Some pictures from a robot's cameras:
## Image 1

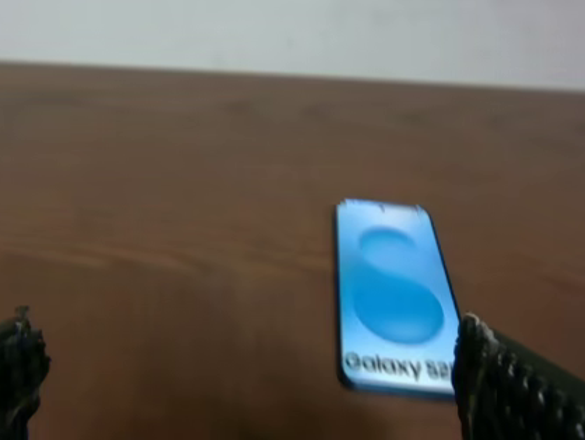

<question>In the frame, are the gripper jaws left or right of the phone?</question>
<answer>Left.</answer>
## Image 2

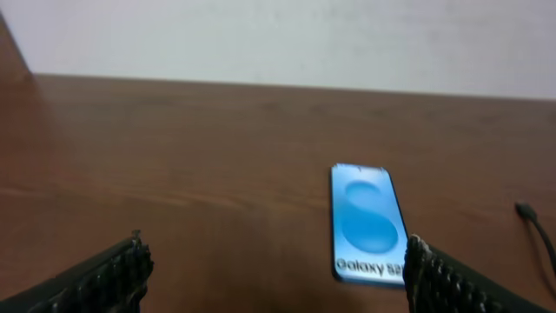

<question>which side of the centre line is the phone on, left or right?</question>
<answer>Right.</answer>
